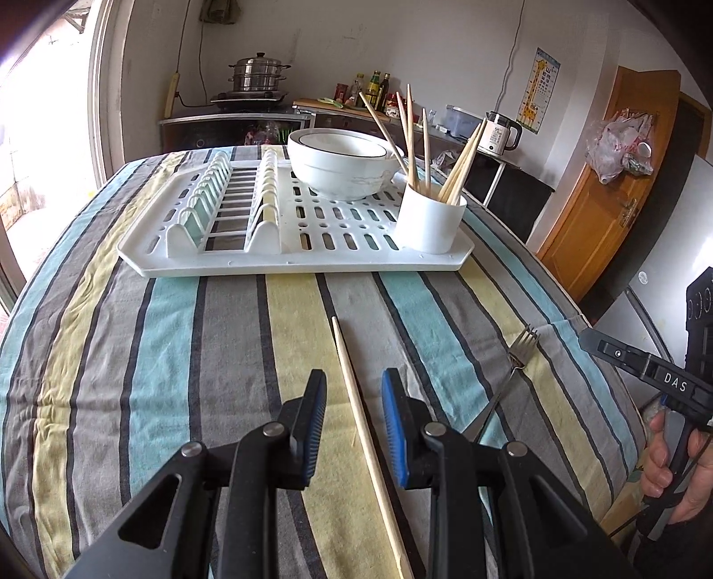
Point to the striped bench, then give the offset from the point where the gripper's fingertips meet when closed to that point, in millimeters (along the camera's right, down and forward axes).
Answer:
(178,356), offset (-116, -1, 25)

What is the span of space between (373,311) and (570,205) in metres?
2.19

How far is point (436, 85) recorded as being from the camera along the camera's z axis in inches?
46.51

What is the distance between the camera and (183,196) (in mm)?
288

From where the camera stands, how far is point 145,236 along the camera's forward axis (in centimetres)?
21.7

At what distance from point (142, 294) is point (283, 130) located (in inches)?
46.23

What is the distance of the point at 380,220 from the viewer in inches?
12.66

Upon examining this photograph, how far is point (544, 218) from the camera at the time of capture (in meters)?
1.65

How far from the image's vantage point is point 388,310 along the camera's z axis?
225mm

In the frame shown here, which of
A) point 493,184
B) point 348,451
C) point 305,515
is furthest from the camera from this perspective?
point 493,184

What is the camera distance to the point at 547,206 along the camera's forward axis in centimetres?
157.8

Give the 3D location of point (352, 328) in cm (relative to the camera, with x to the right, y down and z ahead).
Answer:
(0.0, 1.6, 20.5)

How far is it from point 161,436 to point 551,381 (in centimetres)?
31.7

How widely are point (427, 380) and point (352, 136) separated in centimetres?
35.2

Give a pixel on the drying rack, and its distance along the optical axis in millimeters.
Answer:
[290, 263], 227 millimeters

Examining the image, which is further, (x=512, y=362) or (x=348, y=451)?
(x=512, y=362)

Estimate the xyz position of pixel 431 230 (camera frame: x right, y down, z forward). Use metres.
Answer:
(0.079, -0.076, 0.262)

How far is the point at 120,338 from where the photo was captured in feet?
0.49

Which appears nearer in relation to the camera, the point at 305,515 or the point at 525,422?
the point at 305,515
